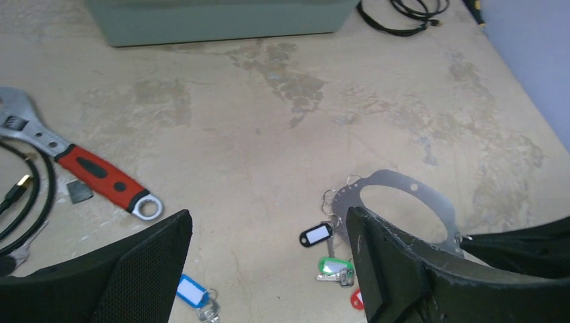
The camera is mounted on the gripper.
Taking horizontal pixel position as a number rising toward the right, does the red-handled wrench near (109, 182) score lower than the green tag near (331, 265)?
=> yes
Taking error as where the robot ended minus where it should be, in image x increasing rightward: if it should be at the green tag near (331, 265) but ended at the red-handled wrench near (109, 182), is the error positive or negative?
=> negative
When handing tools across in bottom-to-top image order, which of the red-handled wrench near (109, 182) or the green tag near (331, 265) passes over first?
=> the green tag
